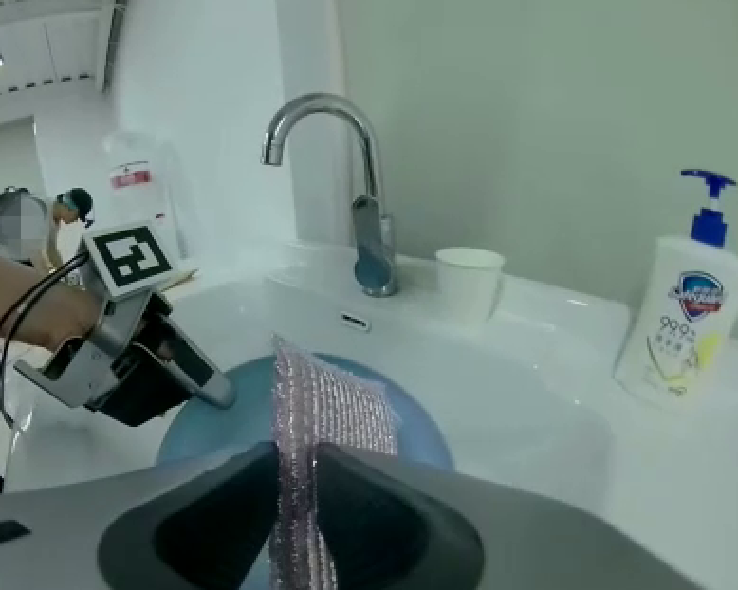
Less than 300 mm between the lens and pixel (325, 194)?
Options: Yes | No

No

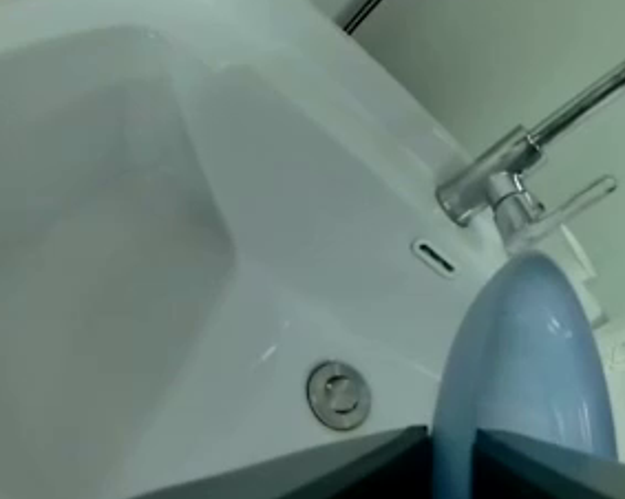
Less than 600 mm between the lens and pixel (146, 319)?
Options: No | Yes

Yes

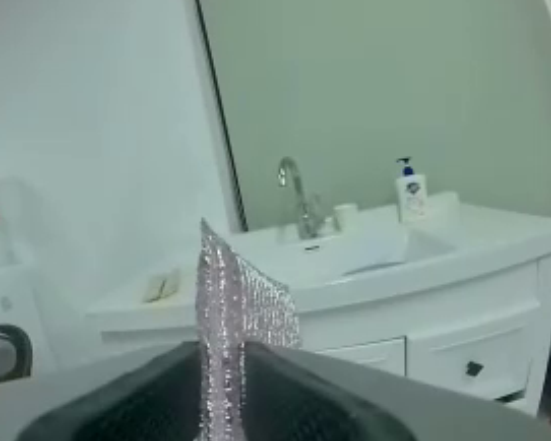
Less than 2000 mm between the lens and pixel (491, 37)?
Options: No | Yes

Yes

